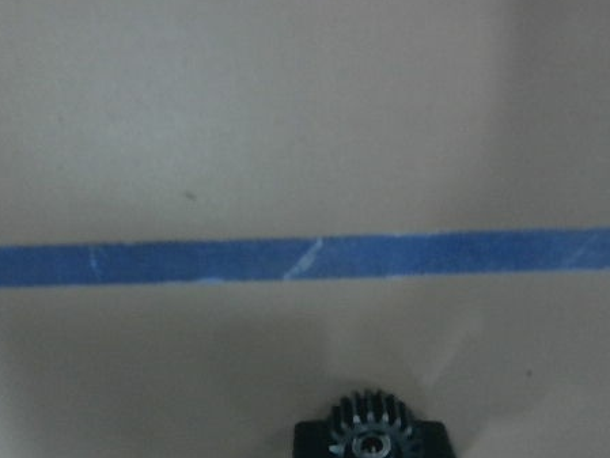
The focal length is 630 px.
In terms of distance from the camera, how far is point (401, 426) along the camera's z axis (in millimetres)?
145

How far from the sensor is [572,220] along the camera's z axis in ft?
0.454

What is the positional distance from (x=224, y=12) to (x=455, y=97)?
50mm

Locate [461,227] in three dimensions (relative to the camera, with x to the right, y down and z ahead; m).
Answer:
(0.035, 0.000, 0.140)

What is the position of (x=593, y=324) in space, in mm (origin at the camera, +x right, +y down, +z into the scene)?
(67, 22, 145)

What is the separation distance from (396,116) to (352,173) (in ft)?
0.050

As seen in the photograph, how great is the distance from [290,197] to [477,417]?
72 mm

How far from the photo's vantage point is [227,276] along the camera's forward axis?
0.475ft

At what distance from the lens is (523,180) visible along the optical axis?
13.6 cm

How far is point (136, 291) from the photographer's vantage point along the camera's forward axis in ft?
0.481

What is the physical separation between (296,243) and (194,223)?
0.023 m

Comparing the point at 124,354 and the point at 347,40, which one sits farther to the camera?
the point at 124,354

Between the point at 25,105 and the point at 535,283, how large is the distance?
0.119m

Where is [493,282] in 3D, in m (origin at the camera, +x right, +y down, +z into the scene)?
(0.043, 0.012, 0.143)

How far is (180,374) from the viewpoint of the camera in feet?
0.500

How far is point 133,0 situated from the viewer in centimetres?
12.8

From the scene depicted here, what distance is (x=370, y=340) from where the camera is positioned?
14.8 cm

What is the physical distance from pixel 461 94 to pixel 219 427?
98 millimetres

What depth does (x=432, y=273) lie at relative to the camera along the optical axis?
143 mm

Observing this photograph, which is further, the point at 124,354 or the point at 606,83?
the point at 124,354
